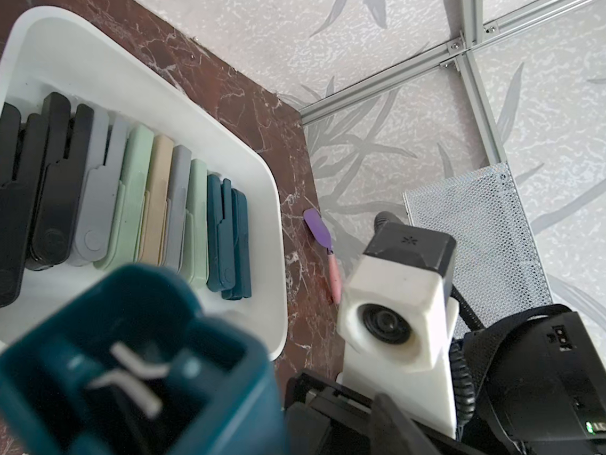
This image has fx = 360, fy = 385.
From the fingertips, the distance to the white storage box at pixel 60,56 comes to 12.5 inches.
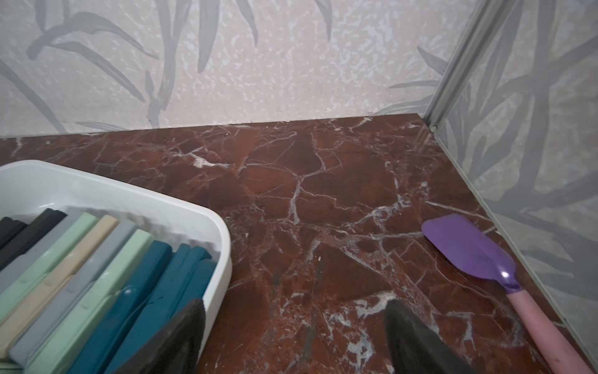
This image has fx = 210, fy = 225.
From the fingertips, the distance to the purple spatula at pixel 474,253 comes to 10.4 inches.
